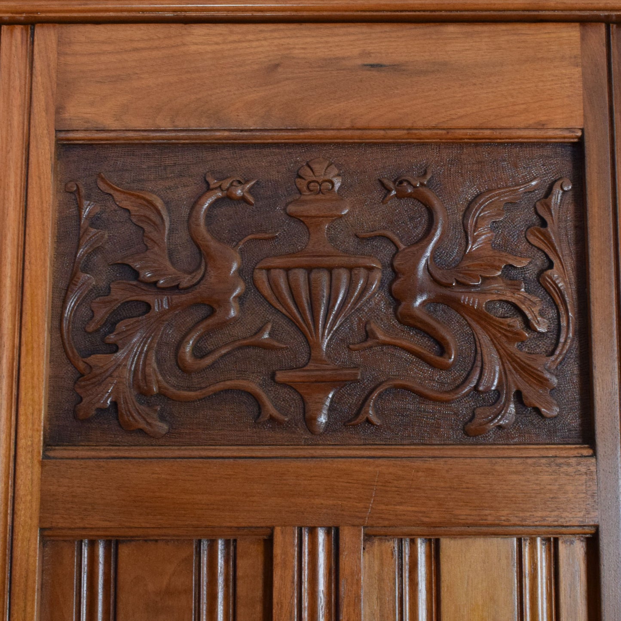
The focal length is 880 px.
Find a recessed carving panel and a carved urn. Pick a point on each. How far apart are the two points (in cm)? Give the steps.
Recessed carving panel: at (319, 296), depth ≈ 68.1 cm
Carved urn: at (317, 289), depth ≈ 68.2 cm
Gap in the image plane ≈ 0.6 cm
Depth gap = 68.2 − 68.1 = 0.1 cm
Total distance = √(gap in the image plane² + depth gap²) = √(0.6² + 0.1²) = 0.6 cm
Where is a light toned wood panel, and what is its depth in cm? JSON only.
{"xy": [323, 487], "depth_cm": 65.9}
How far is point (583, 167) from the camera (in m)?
0.688
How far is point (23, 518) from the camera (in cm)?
65.6
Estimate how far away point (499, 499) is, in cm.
65.9
